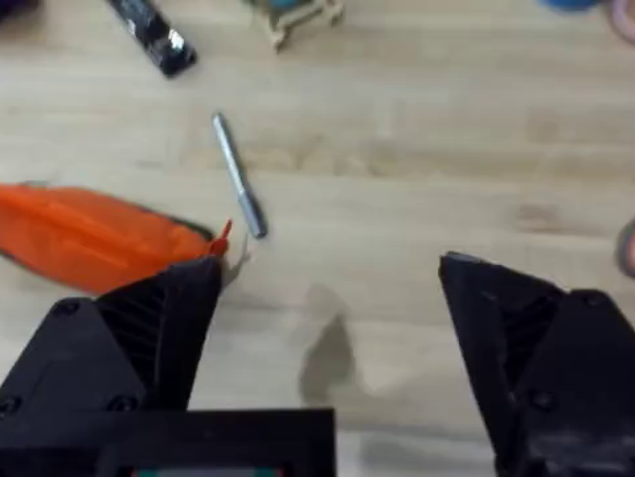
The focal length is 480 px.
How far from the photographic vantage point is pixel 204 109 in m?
0.497

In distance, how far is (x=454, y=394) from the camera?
0.390m

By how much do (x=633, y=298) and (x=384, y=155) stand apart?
0.806 ft

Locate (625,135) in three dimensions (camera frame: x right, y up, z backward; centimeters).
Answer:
(28.7, 9.6, -44.4)

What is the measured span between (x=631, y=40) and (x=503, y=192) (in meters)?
0.219

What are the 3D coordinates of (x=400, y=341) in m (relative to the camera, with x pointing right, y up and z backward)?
(0.070, -0.086, -0.407)

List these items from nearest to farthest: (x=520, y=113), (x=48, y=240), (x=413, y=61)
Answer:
(x=48, y=240)
(x=520, y=113)
(x=413, y=61)

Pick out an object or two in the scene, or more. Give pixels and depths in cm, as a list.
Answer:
- silvery pen (240, 175): 46.1 cm
- bag (72, 232): 36.4 cm

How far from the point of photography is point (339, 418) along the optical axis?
15.53 inches

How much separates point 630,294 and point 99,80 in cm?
55.5

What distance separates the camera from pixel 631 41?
0.477 meters

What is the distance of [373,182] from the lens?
1.487ft

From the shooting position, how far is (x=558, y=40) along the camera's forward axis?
48.5cm

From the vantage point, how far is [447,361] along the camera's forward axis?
1.307 feet

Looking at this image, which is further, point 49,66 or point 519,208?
point 49,66

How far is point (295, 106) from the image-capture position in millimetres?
488

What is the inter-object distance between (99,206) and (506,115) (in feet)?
1.231

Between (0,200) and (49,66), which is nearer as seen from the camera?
(0,200)
